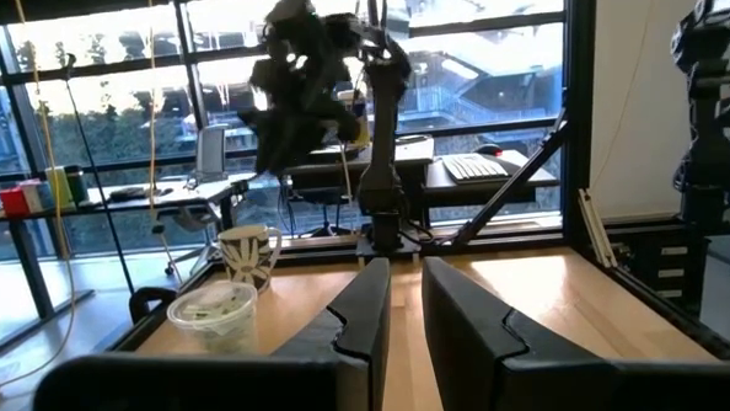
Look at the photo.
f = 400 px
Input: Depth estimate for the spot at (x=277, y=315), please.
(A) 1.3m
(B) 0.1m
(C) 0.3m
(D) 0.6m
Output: (D)
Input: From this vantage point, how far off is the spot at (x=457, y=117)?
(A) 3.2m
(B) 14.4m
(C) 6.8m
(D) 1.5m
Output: (A)
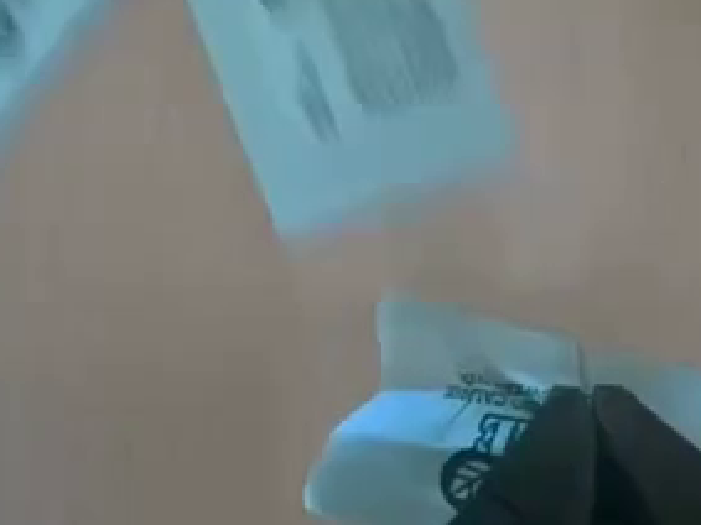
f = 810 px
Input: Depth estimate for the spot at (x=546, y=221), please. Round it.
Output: 0.1m
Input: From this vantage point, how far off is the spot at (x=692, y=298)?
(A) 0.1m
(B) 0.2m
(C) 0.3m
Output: (A)
